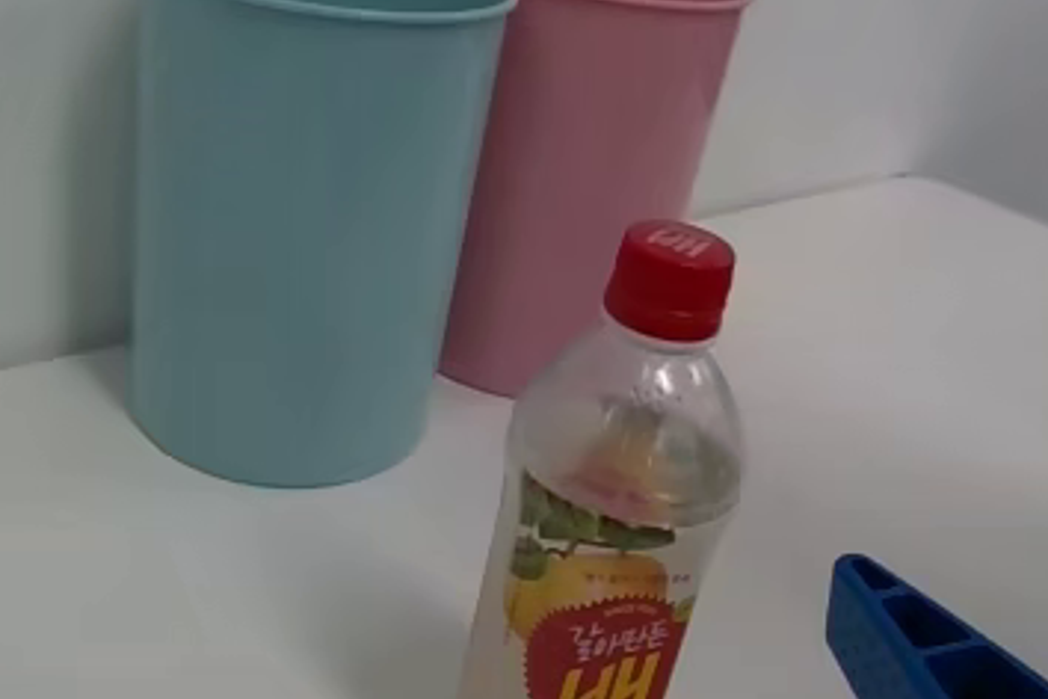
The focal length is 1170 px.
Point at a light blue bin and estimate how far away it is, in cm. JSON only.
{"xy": [306, 164], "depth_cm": 46.6}
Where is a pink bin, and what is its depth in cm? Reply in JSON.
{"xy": [608, 93], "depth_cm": 55.2}
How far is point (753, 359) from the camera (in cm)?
71.7
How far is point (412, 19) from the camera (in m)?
0.443
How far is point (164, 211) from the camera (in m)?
0.500
